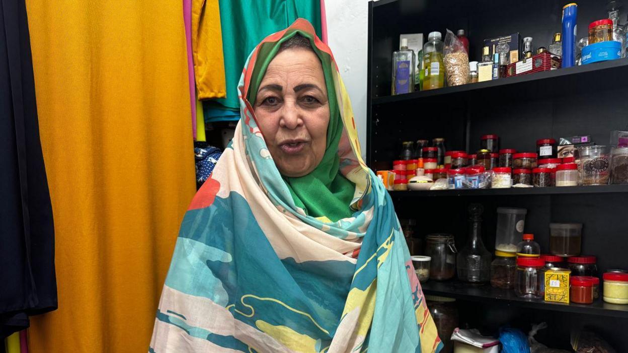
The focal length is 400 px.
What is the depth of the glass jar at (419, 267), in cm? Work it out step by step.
Edge pixels: (421, 255), (421, 282)
True size ≈ 10.6 cm
Apparent size = 282 − 255 = 27 px
Depth = focal length × true size / apparent size = 400 × 10.6 / 27 = 157.0 cm
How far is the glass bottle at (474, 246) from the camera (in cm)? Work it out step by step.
Edge pixels: (481, 204), (470, 283)
True size ≈ 31.5 cm
Apparent size = √((481 − 470)² + (283 − 204)²) = 80 px
Depth = focal length × true size / apparent size = 400 × 31.5 / 80 = 157.5 cm
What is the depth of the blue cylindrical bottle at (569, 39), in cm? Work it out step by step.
Edge pixels: (569, 3), (567, 67)
True size ≈ 20.7 cm
Apparent size = √((569 − 567)² + (67 − 3)²) = 64 px
Depth = focal length × true size / apparent size = 400 × 20.7 / 64 = 129.4 cm
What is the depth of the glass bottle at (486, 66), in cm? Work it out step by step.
Edge pixels: (485, 46), (485, 81)
True size ≈ 12.9 cm
Apparent size = 81 − 46 = 35 px
Depth = focal length × true size / apparent size = 400 × 12.9 / 35 = 147.4 cm
